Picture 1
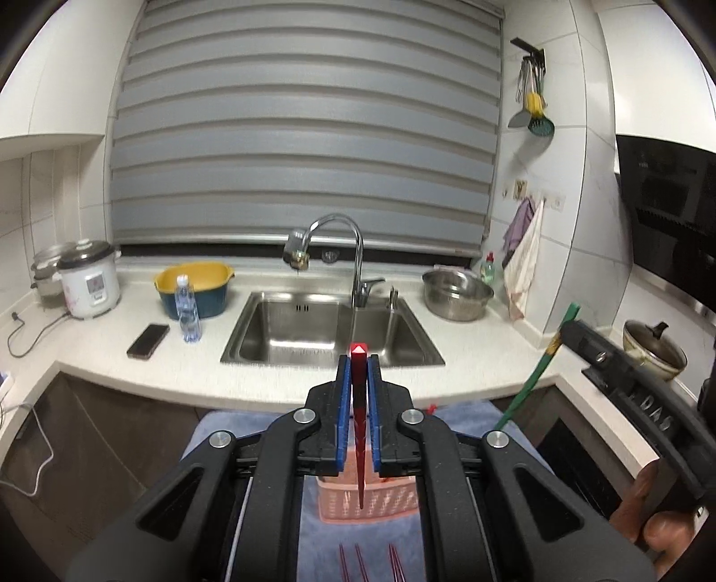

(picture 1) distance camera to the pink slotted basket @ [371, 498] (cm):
29.5
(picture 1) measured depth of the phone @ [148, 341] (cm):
58.0
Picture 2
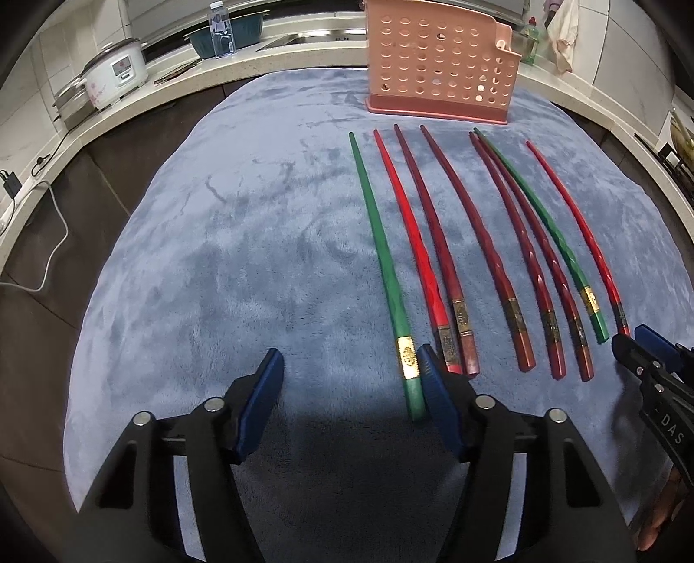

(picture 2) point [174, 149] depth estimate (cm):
51.3
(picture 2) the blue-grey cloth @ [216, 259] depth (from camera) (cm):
15.0
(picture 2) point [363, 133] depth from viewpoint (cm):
23.0
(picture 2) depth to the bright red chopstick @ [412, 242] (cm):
15.2
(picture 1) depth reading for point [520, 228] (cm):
83.6
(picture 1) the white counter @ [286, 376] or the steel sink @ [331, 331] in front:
white counter
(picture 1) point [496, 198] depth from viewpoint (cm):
103.0
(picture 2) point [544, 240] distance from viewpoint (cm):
14.8
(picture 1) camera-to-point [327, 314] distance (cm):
100.3
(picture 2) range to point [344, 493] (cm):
8.4
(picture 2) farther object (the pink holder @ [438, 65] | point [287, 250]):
pink holder @ [438, 65]
